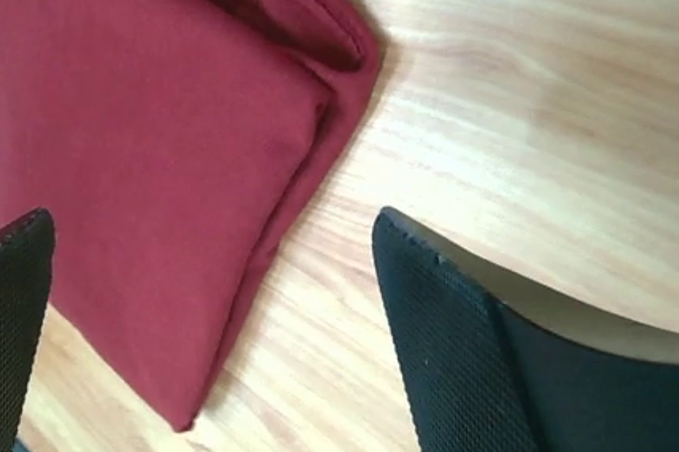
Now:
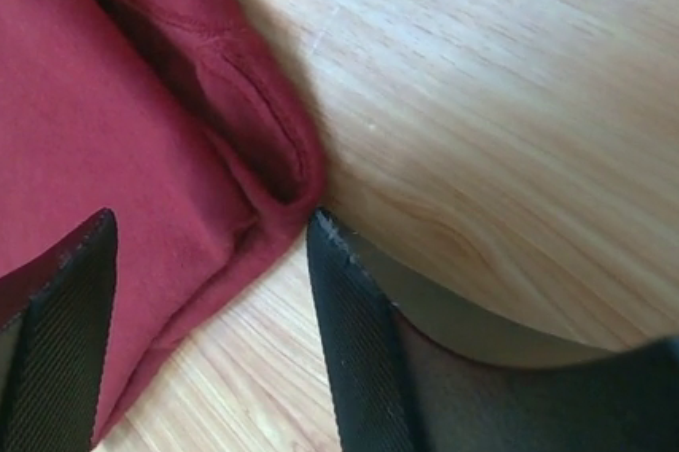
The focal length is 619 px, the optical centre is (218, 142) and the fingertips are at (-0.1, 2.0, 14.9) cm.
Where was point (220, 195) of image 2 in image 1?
[297, 88]
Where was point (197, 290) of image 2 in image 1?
[288, 184]
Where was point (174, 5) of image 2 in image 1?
out of view
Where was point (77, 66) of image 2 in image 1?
[159, 27]
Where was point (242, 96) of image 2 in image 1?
[302, 7]
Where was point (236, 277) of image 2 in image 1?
[318, 164]
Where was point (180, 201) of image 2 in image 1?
[262, 111]
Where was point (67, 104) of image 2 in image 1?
[153, 66]
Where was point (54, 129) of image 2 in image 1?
[142, 94]
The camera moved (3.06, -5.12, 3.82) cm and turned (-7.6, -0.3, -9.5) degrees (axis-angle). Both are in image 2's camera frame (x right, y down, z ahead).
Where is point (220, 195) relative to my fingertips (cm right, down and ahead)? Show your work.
Match in image 1: (297, 88)
Lens distortion: small
Corrected for the turn = (297, 88) rotated by (7.6, 0.3, 9.5) degrees = (317, 19)
Disparity in y = 19 - 195 = -176 px
Pixels from centre = 19 - 142 = -123 px
Depth = (focal length × move down - pixels from centre × move ahead) / disparity = (619 × (-5.12) - (-123) × 3.82) / (-176) = (-3169.28 - (-469.86)) / (-176) = -2699.42 / (-176) = 15.3 cm
Right of the camera = (x - centre x) × depth / focal length = (220 - 218) × 15.3 / 619 = 0.0 cm
Down from the camera = (y - centre y) × depth / focal length = (195 - 142) × 15.3 / 619 = 1.3 cm
From the fingertips = (right, down, depth) - fingertips = (0.0, 1.3, 15.3) - (-0.1, 2.0, 14.9) = (0.1, -0.7, 0.4) cm
If I closed now, would that point be between the fingertips? maybe
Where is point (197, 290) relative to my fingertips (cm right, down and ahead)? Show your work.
Match in image 1: (288, 184)
Lens distortion: small
Corrected for the turn = (288, 184) rotated by (7.6, 0.3, 9.5) degrees = (290, 113)
Disparity in y = 113 - 290 = -177 px
Pixels from centre = 113 - 142 = -29 px
Depth = (focal length × move down - pixels from centre × move ahead) / disparity = (619 × (-5.12) - (-29) × 3.82) / (-177) = (-3169.28 - (-110.78)) / (-177) = -3058.5 / (-177) = 17.3 cm
Right of the camera = (x - centre x) × depth / focal length = (197 - 218) × 17.3 / 619 = -0.6 cm
Down from the camera = (y - centre y) × depth / focal length = (290 - 142) × 17.3 / 619 = 4.1 cm
From the fingertips = (right, down, depth) - fingertips = (-0.6, 4.1, 17.3) - (-0.1, 2.0, 14.9) = (-0.5, 2.1, 2.4) cm
If I closed now, would that point be between the fingertips? no
